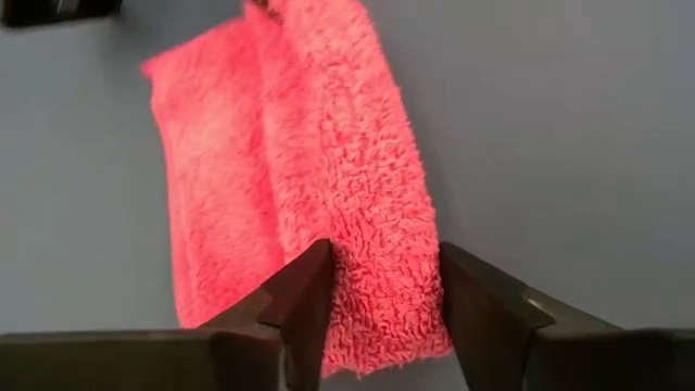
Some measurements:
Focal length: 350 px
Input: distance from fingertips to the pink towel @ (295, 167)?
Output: 4 centimetres from the fingertips.
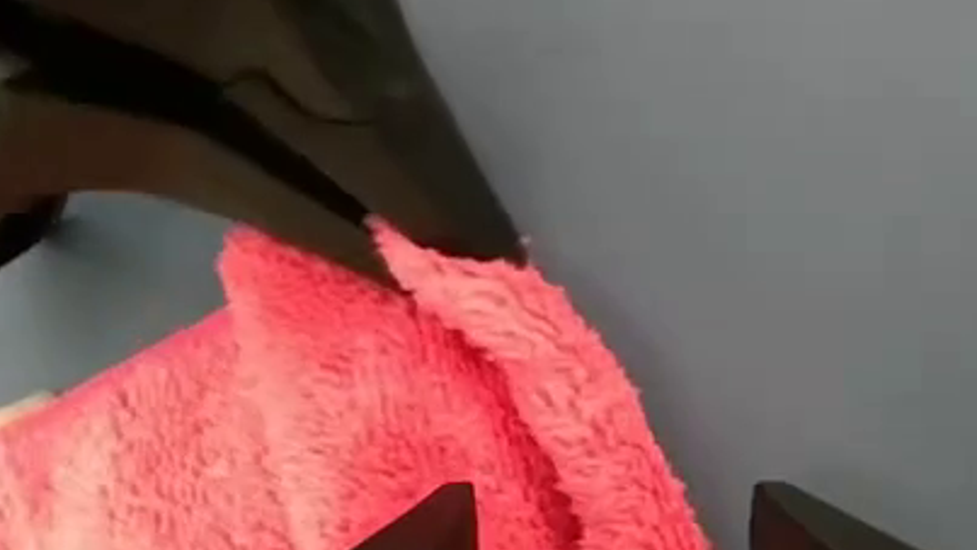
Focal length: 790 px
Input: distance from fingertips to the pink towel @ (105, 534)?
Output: 11 centimetres from the fingertips.
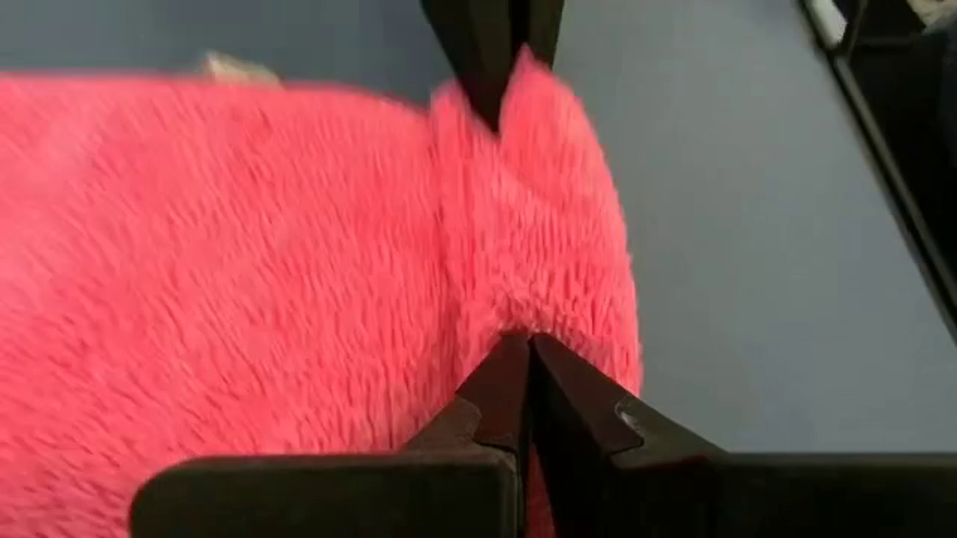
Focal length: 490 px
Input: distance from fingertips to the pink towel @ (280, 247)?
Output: 6 centimetres from the fingertips.
